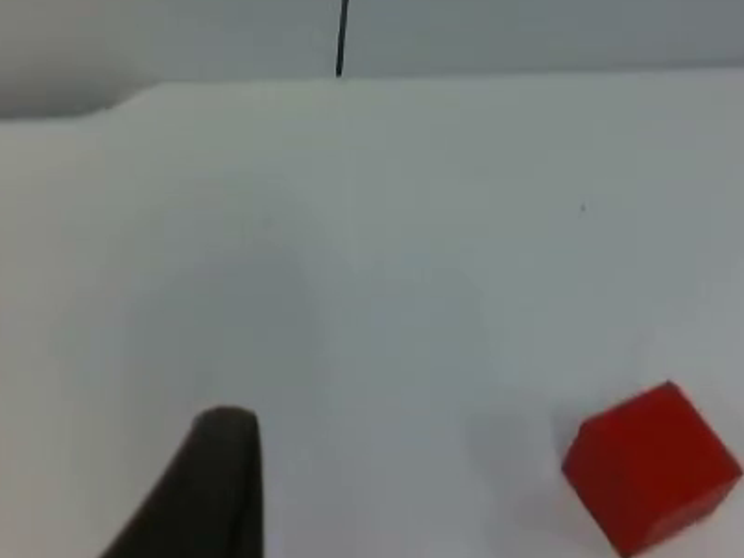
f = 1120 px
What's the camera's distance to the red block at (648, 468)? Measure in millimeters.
about 470 millimeters

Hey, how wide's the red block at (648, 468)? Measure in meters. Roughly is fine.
about 0.07 meters

